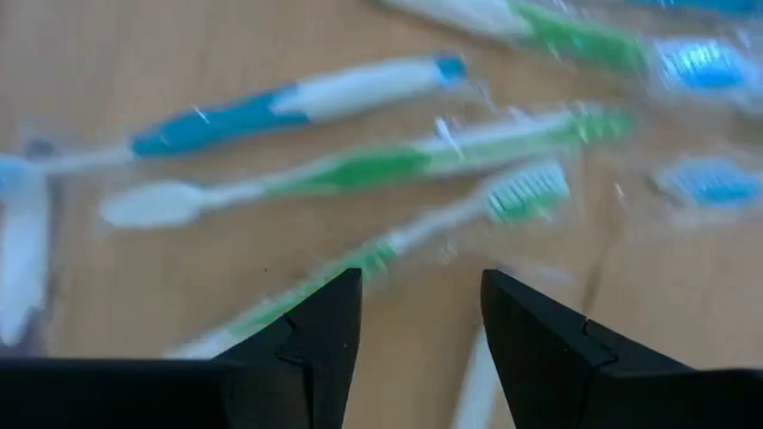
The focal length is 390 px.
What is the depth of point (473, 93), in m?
0.141
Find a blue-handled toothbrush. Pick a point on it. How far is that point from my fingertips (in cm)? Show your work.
Where the fingertips would meet: at (420, 286), depth ≈ 11.0 cm
Blue-handled toothbrush: at (327, 97), depth ≈ 13.3 cm
Ahead = object depth - fingertip depth = 13.3 - 11.0 = 2.3 cm
Right of the fingertips ≈ -3.0 cm
Down from the fingertips ≈ -6.1 cm
Straight-line distance = sqrt(ahead^2 + right^2 + down^2) = sqrt(2.3^2 + (-3.0)^2 + (-6.1)^2) = 7.2 cm
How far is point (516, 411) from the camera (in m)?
0.084
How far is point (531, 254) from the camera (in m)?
0.142
